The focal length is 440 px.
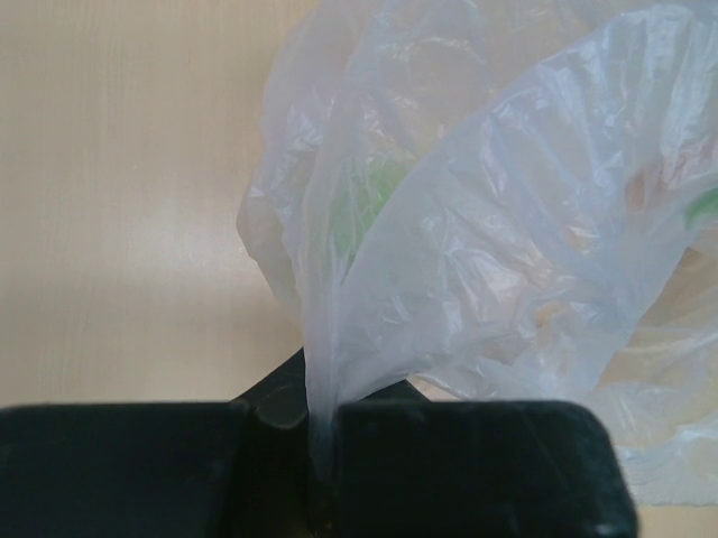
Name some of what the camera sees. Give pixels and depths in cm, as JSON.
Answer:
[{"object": "plastic bag", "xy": [505, 224], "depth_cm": 22.2}, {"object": "table", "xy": [113, 168], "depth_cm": 25.3}]

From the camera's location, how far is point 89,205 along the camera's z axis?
9.83 inches

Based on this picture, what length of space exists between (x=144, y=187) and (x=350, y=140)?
12.8cm

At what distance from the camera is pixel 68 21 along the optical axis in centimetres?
25.5

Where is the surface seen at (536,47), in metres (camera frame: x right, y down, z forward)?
(0.097, -0.127, 0.245)

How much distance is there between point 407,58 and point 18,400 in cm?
28.5

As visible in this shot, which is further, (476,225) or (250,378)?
(250,378)

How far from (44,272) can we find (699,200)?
37.5cm

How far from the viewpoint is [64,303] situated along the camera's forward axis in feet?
0.805

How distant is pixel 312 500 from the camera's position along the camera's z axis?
2.71 inches

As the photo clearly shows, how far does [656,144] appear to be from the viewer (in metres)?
0.246

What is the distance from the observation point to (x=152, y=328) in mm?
252

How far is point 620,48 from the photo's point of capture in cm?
24.3

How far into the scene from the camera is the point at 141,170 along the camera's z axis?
255 mm

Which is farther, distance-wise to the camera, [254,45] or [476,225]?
[254,45]

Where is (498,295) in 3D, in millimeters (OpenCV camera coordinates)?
(67, 11, 220)

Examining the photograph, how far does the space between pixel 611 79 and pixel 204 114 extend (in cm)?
23.4
